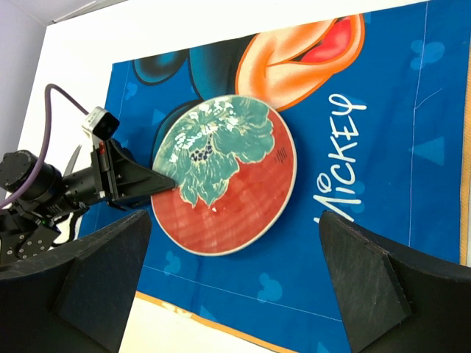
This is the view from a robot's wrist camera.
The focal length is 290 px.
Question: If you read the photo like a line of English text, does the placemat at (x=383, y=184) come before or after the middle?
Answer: after

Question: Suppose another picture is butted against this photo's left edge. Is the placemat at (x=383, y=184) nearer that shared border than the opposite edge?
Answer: no

